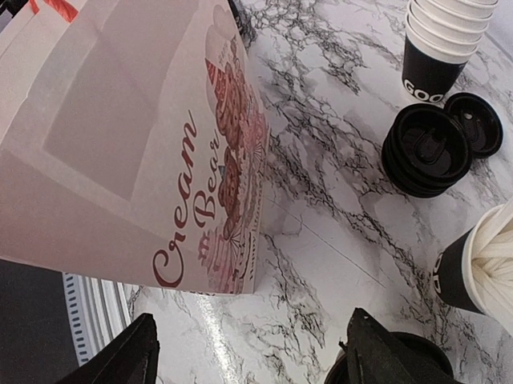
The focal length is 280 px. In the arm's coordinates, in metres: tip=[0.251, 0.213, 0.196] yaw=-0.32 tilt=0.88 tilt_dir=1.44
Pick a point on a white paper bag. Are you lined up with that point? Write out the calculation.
White paper bag: pixel (134, 127)
Going straight down, the gripper lands at: (294, 310)
Offset right in the image ≈ -0.030 m
Offset up in the image ≈ 0.065 m
Image right, in the arm's axes = (cos(yaw), sin(yaw)) = (cos(-0.32), sin(-0.32)) = (0.949, -0.315)
Image up, in the arm's axes = (-sin(yaw), cos(yaw)) = (0.315, 0.949)
Move = offset right * image right + offset up * image up = -0.030 * (0.949, -0.315) + 0.065 * (0.315, 0.949) = (-0.008, 0.071) m
Target = tip + move = (0.251, 0.213) + (-0.008, 0.071) = (0.243, 0.284) m
Length of the move = sqrt((-0.008)^2 + 0.071^2) = 0.071 m
Lined up (within 0.02 m)? 0.071 >= 0.02, so no
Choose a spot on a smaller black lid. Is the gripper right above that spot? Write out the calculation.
Smaller black lid: pixel (479, 120)
Going straight down, the gripper lands at: (294, 310)
Offset right in the image ≈ 0.270 m
Offset up in the image ≈ 0.196 m
Image right, in the arm's axes = (cos(yaw), sin(yaw)) = (cos(-0.32), sin(-0.32)) = (0.949, -0.315)
Image up, in the arm's axes = (-sin(yaw), cos(yaw)) = (0.315, 0.949)
Move = offset right * image right + offset up * image up = 0.270 * (0.949, -0.315) + 0.196 * (0.315, 0.949) = (0.318, 0.101) m
Target = tip + move = (0.251, 0.213) + (0.318, 0.101) = (0.569, 0.314) m
Length of the move = sqrt(0.318^2 + 0.101^2) = 0.334 m
Lined up (within 0.02 m)? 0.334 >= 0.02, so no
